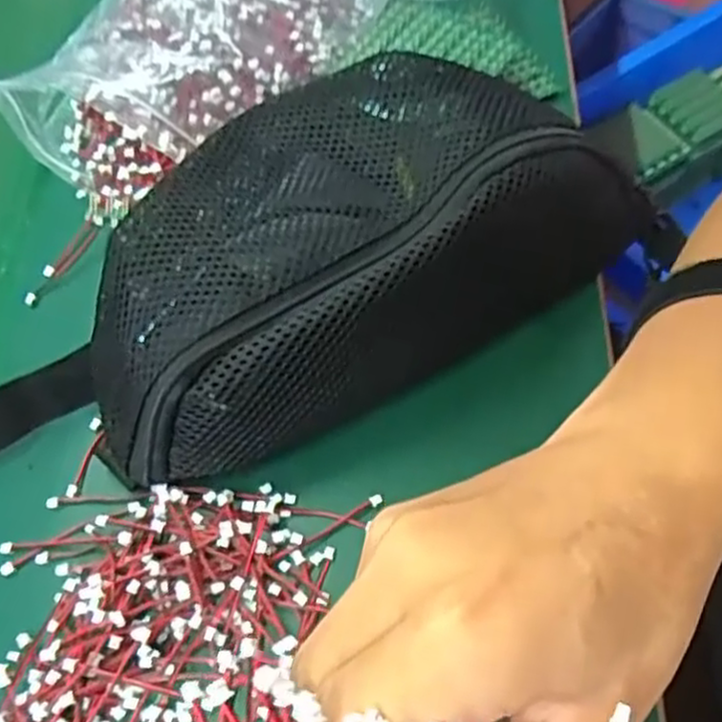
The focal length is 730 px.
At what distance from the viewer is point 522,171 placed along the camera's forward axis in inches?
11.90

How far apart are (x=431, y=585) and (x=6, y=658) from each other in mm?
221

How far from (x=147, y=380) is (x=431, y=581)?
0.587 ft

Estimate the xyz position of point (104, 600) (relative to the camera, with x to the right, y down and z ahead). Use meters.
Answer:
(-0.098, 0.094, 0.293)

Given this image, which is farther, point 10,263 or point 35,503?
point 10,263

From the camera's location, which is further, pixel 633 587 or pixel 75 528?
pixel 75 528

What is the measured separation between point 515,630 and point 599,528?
0.116 feet

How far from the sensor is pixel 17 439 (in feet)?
1.130

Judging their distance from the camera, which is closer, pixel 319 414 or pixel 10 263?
pixel 319 414

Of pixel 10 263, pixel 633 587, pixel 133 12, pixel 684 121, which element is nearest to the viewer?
pixel 633 587

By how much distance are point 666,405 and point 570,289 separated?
0.161 meters

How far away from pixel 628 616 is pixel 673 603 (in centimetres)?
1.5

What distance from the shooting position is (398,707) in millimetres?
140

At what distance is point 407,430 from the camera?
1.071 feet

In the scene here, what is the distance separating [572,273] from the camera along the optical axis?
353mm

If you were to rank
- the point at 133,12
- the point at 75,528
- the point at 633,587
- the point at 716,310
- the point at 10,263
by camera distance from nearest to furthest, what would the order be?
the point at 633,587 → the point at 716,310 → the point at 75,528 → the point at 10,263 → the point at 133,12

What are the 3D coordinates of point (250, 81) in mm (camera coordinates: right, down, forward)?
(-57, -148, 415)

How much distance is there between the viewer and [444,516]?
0.159 m

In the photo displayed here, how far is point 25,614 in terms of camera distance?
0.302 m

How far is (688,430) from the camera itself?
7.48 inches

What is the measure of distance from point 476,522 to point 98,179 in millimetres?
342

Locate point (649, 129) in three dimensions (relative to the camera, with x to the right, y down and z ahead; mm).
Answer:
(327, -260, 812)

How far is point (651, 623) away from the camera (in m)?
0.153
